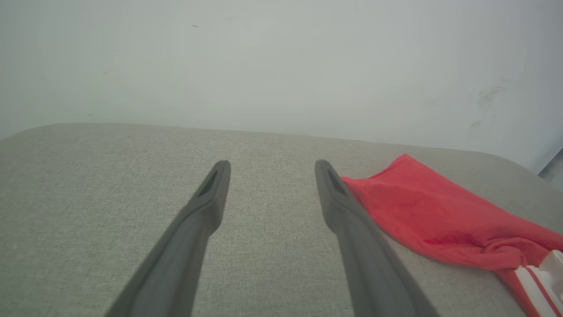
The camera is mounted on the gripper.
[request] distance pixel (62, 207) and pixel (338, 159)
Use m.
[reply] 0.363 meters
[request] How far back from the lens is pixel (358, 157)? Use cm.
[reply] 38.4 centimeters
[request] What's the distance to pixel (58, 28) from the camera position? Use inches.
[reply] 16.7 inches
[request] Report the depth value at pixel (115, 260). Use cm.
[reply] 17.6 centimeters
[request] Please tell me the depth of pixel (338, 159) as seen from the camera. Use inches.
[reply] 14.4 inches
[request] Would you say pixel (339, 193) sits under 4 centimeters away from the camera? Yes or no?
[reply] no
